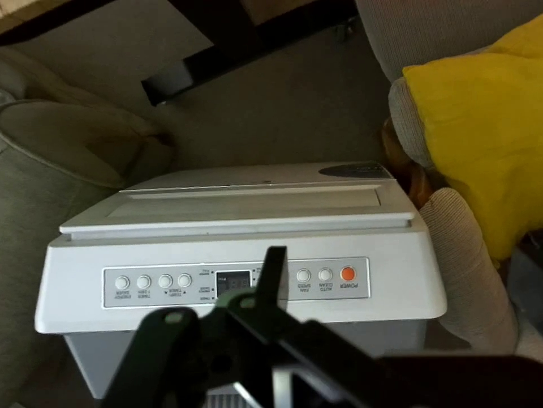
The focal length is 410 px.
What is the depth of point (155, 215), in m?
0.54
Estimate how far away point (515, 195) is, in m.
0.75
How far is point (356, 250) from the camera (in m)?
0.48
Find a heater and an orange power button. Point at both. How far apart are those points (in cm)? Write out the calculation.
Heater: at (230, 249), depth ≈ 48.8 cm
Orange power button: at (347, 275), depth ≈ 47.9 cm
Difference in the image plane ≈ 14.0 cm
Depth difference = 48.8 - 47.9 = 0.9 cm
Straight-line distance = √(difference in the image plane² + depth difference²) = √(14.0² + 0.9²) = 14.0 cm
